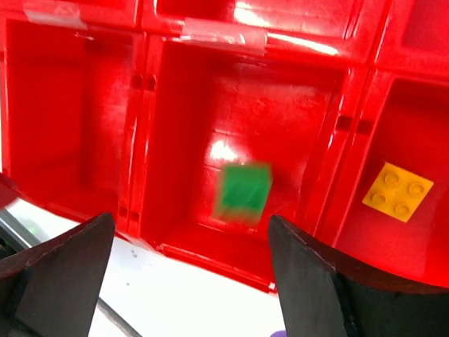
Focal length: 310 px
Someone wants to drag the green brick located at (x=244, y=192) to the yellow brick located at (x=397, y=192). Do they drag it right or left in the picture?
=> Right
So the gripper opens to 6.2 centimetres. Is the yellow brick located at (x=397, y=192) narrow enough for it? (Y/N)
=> Y
